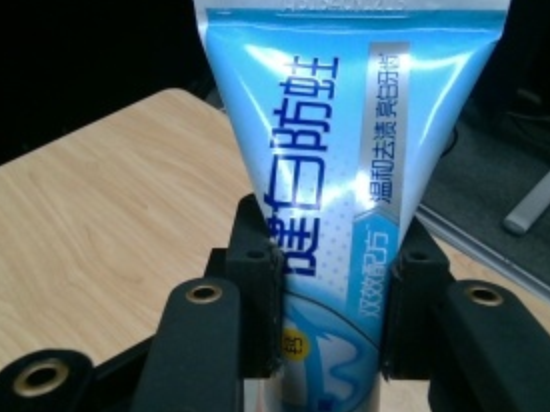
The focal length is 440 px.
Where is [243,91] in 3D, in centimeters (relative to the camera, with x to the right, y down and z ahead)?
(-0.7, -2.4, 9.0)

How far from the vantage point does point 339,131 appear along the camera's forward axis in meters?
0.085

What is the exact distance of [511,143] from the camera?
1.622 meters

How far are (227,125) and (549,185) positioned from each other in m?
1.289

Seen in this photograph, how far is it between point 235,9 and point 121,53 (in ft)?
2.545

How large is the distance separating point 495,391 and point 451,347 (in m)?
0.015

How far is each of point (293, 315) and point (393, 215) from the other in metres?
0.028

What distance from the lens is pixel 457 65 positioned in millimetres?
84

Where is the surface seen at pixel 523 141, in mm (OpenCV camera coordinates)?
(943, -247, 1630)

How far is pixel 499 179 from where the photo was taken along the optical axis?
1.479 meters

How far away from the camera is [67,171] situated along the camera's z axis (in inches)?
19.68

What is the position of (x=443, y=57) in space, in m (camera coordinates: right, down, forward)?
(0.033, -0.029, 0.085)

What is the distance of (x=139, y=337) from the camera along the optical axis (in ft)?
1.175

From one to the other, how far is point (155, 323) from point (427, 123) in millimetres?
333

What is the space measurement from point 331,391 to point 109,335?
0.317 m

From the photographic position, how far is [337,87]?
8.6 cm

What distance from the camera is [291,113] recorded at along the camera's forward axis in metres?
0.087

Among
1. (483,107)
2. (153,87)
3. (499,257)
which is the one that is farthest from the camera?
(483,107)

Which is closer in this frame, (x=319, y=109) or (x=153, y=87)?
(x=319, y=109)

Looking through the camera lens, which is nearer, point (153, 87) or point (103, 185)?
point (103, 185)

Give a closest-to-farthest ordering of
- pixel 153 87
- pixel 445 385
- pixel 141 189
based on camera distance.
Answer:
pixel 445 385
pixel 141 189
pixel 153 87

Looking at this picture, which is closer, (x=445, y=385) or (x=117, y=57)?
(x=445, y=385)

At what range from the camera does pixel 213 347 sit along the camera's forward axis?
0.200ft
